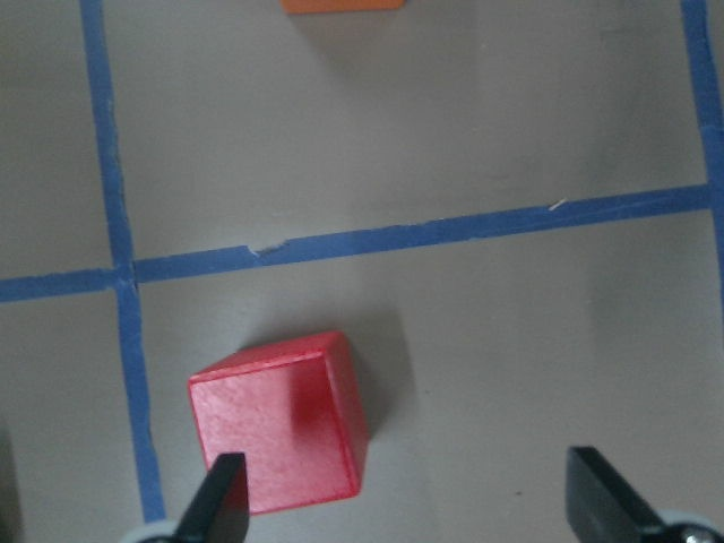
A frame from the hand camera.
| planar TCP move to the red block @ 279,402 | 1.5in to the left, 0.6in up |
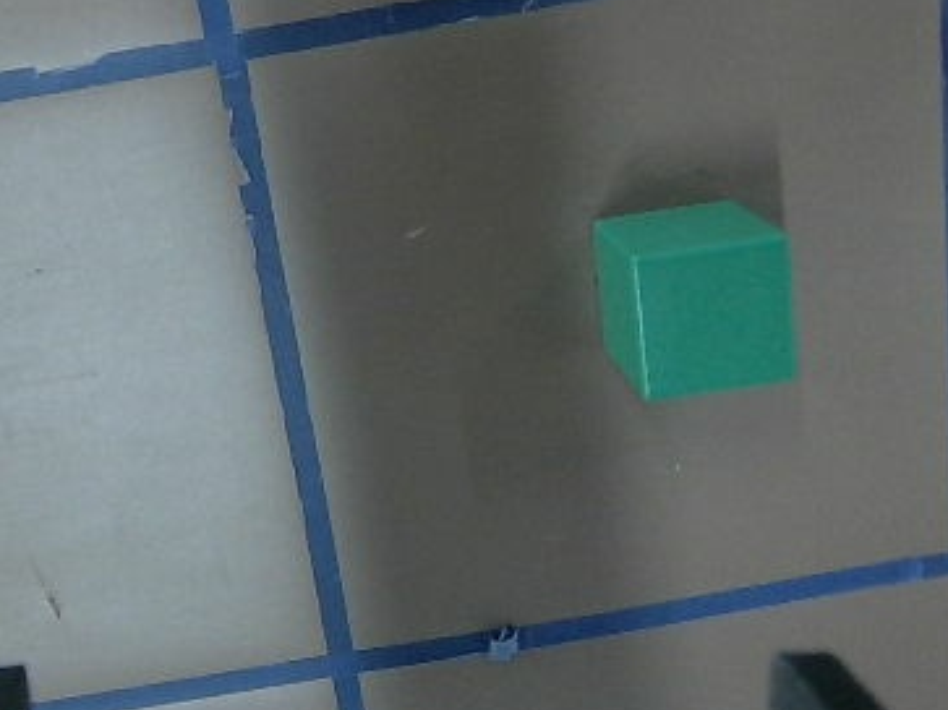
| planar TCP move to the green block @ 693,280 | 4.2in to the right, 1.0in up |
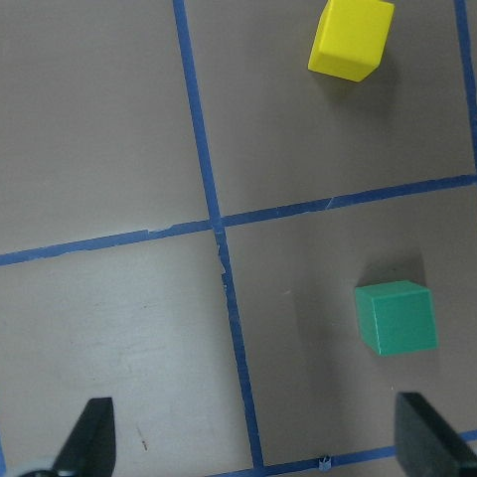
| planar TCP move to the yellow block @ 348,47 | 3.5in to the right, 7.2in up |
